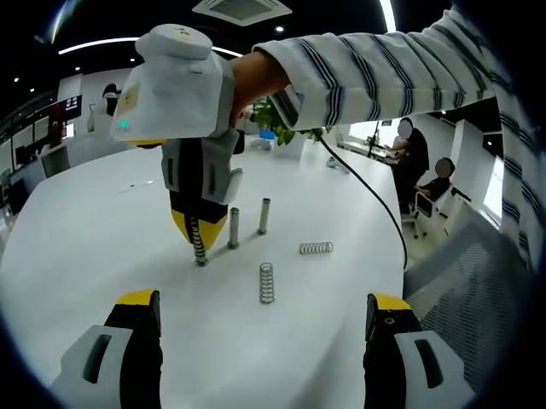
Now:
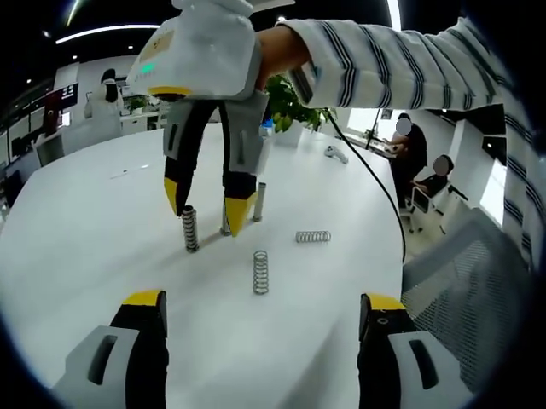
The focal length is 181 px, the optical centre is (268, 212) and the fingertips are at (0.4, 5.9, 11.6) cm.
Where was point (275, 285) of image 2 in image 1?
[281, 294]
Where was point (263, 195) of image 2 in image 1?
[267, 210]
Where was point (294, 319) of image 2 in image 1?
[300, 325]
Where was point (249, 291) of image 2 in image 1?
[256, 301]
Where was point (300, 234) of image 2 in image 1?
[304, 246]
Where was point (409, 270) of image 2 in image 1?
[410, 276]
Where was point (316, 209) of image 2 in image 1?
[320, 220]
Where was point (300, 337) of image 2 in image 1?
[306, 342]
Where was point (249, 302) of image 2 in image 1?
[256, 311]
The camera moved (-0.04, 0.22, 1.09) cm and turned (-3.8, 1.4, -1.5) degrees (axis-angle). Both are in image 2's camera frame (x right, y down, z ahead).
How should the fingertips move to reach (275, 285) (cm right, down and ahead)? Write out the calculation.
Same point in image 1: (281, 294)
Lens distortion: small
Corrected for the turn = (281, 294) rotated by (3.8, -1.4, 1.5) degrees = (274, 280)
Shift in y = 280 - 285 = -5 px, too small to triangulate
Depth by eye ≈ 18.1 cm
Right of the camera ≈ 0.8 cm
Down from the camera ≈ 7.8 cm
From the fingertips = (right, down, depth) - fingertips = (0.8, 7.8, 18.1) - (0.4, 5.9, 11.6) = (0.4, 1.9, 6.5) cm
Would closing now pinch that exact spot? no
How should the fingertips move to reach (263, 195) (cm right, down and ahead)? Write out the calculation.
Same point in image 1: (267, 210)
Lens distortion: small
Corrected for the turn = (267, 210) rotated by (3.8, -1.4, 1.5) degrees = (263, 198)
Shift in y = 198 - 195 = 3 px, too small to triangulate
Depth by eye ≈ 25.0 cm
Right of the camera = (x - centre x) * depth / focal length = (263 - 268) * 25.0 / 181 = -0.7 cm
Down from the camera = (y - centre y) * depth / focal length = (195 - 212) * 25.0 / 181 = -2.3 cm
From the fingertips = (right, down, depth) - fingertips = (-0.7, -2.3, 25.0) - (0.4, 5.9, 11.6) = (-1.1, -8.2, 13.4) cm
Would closing now pinch that exact spot? no
